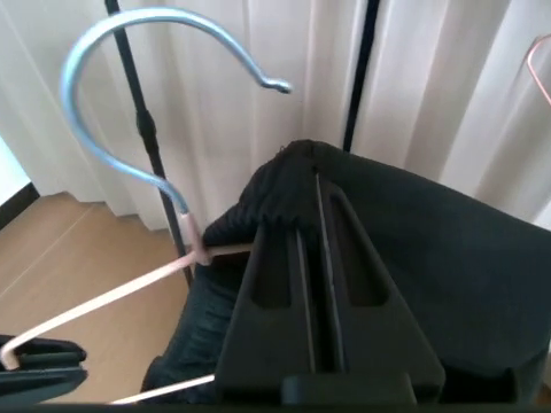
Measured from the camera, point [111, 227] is 57.4 inches away.
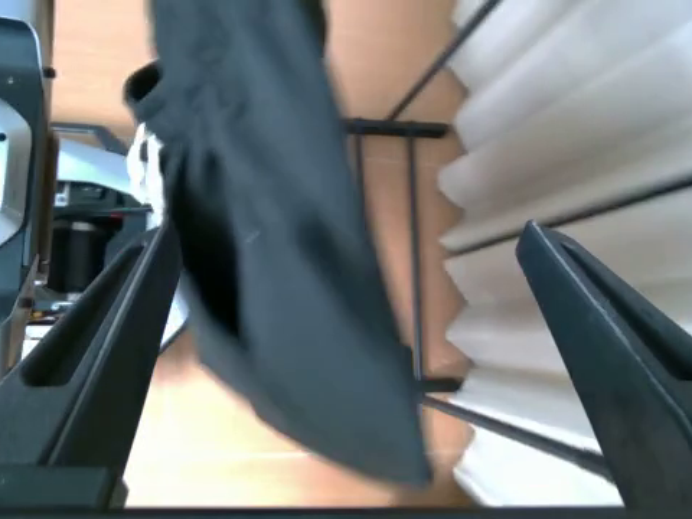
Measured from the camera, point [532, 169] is 38.4 inches away.
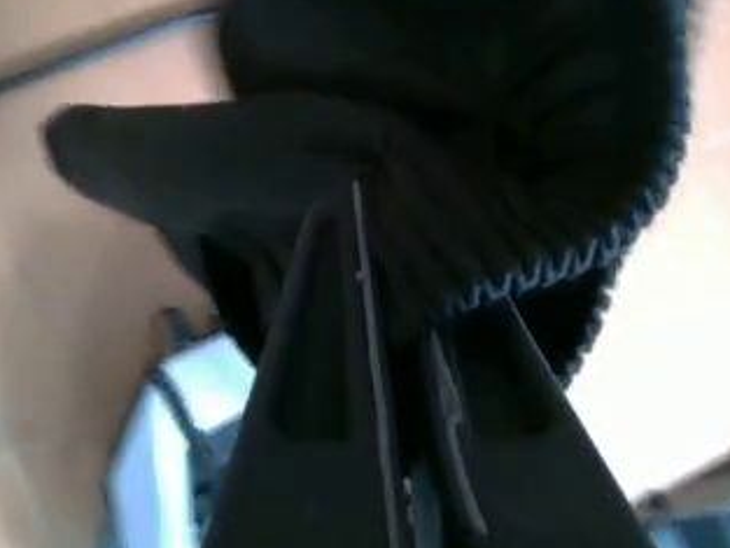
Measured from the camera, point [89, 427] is 43.4 inches away.
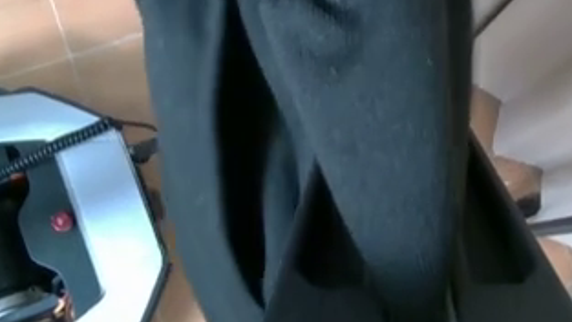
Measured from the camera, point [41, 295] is 38.7 inches away.
